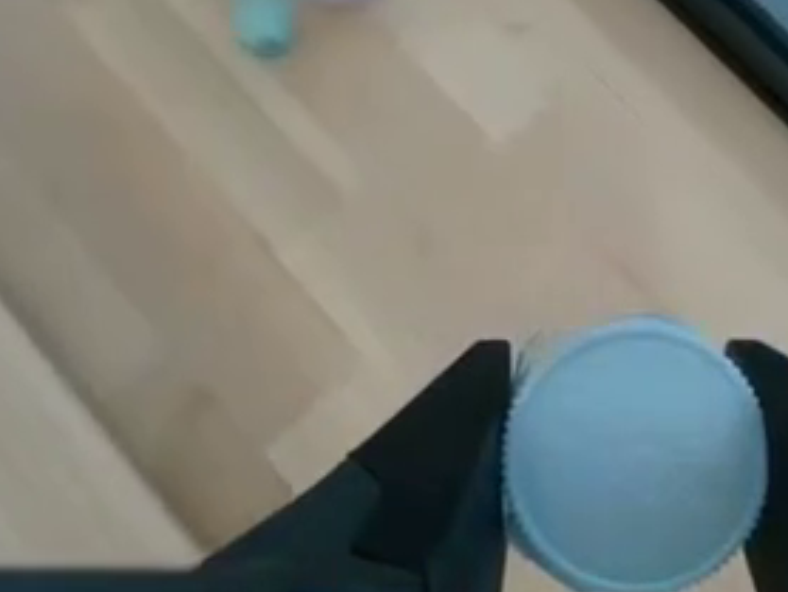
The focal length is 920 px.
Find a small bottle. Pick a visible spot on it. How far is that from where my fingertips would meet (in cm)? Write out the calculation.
Where the fingertips would meet: at (607, 397), depth ≈ 10.9 cm
Small bottle: at (636, 454), depth ≈ 8.4 cm
Forward = object depth - fingertip depth = 8.4 - 10.9 = -2.5 cm
Right of the fingertips ≈ 0.0 cm
Down from the fingertips ≈ 0.1 cm
Straight-line distance = √(forward² + right² + down²) = √((-2.5)² + 0.0² + 0.1²) = 2.5 cm
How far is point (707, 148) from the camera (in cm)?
37.8
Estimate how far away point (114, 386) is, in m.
0.310
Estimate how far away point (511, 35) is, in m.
0.383
